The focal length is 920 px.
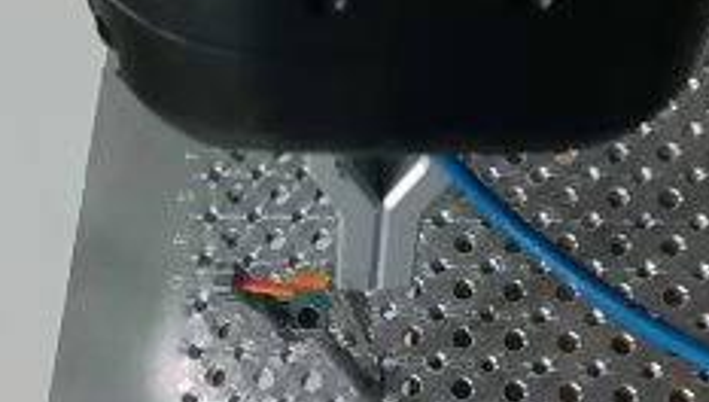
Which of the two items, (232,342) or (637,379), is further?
(232,342)

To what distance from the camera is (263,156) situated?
412 mm

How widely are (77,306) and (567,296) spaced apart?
0.207 metres

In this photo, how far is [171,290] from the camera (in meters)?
0.395

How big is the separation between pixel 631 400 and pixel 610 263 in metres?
0.053

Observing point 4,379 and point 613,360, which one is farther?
point 4,379

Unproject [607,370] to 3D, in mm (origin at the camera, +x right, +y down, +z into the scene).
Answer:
(97, 65, 361)

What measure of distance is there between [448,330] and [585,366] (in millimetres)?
54

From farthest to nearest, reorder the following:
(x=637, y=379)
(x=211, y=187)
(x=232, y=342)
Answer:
(x=211, y=187) → (x=232, y=342) → (x=637, y=379)

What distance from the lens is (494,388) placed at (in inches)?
14.33

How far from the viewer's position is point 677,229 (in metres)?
0.376

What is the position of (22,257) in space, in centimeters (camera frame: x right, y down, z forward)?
(-15.1, 2.6, 41.5)

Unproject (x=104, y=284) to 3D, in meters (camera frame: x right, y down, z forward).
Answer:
(-0.109, 0.037, 0.400)

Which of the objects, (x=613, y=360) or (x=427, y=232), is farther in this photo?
(x=427, y=232)

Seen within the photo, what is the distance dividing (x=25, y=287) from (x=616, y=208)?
258 mm

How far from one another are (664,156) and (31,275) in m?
0.278

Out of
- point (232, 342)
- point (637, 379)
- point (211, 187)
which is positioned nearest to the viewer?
point (637, 379)

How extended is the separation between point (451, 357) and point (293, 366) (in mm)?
64

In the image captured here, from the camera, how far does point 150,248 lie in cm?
40.3

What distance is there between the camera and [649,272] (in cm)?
37.6

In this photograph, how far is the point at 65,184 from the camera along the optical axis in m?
0.425

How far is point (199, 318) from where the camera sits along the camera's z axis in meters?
0.389

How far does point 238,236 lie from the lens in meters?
0.400
